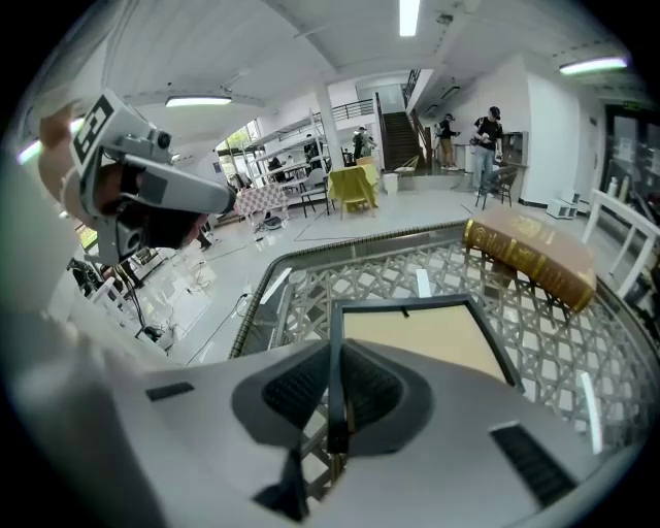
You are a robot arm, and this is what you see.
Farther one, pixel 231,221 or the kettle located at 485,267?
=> The camera can't see the kettle from here.
Of pixel 326,208 and pixel 355,266, which is a longer way from the camera?
=> Given pixel 326,208 and pixel 355,266, the farther one from the lens is pixel 326,208.
Can you tell me whether pixel 224,219 or pixel 224,164 is closer to the camera?
=> For pixel 224,219 versus pixel 224,164, closer to the camera is pixel 224,219.
